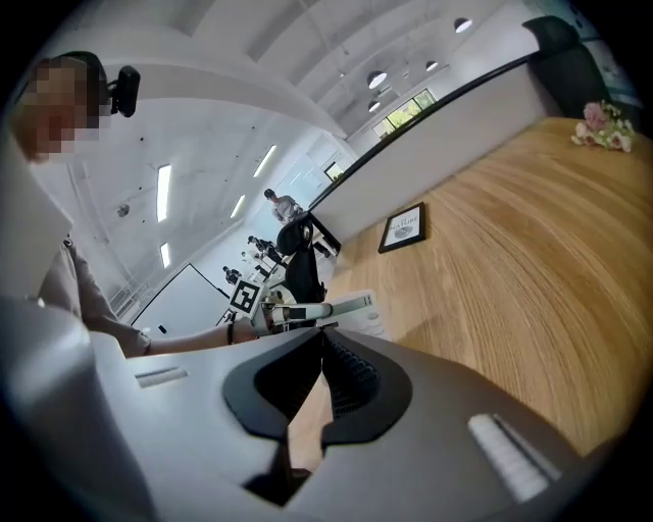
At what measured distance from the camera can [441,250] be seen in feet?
1.01

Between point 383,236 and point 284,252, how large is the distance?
44.0 cm

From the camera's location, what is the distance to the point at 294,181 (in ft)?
17.23

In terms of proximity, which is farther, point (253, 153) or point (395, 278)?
point (253, 153)

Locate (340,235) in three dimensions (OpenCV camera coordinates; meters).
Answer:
(0.073, -0.109, 0.804)

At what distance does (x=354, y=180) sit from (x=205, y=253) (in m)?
6.57

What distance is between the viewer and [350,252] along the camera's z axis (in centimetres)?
66.8

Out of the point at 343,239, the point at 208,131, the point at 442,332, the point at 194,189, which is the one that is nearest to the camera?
the point at 442,332

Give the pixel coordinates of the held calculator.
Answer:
(356, 305)

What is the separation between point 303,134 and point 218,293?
5163 mm

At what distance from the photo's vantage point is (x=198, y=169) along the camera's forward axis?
296.4cm

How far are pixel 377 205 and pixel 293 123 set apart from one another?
18.394ft

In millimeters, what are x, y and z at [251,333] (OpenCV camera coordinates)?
(-145, 152, 264)

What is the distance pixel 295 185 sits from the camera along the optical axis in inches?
208.85

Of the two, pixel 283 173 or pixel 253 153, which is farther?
pixel 283 173

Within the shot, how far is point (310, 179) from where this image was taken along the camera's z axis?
513.4 cm

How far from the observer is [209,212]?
5.00 metres

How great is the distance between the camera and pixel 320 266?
10.561 ft
